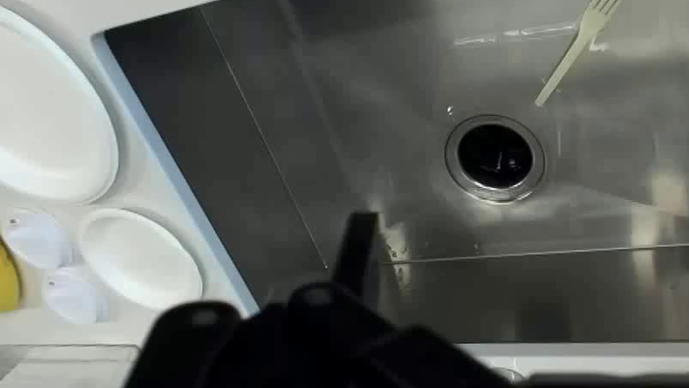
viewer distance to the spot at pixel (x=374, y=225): 14.6 centimetres.
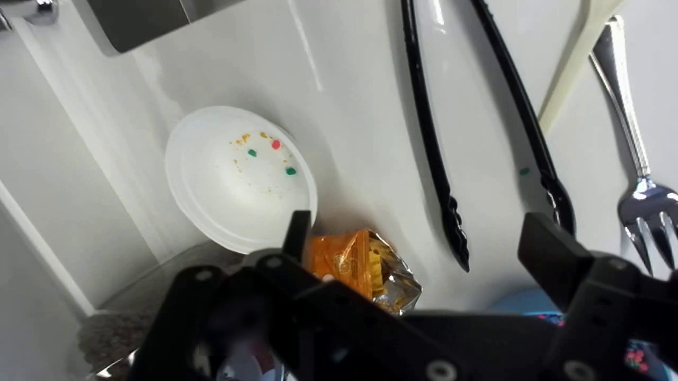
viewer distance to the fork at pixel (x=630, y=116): 29.2 centimetres.
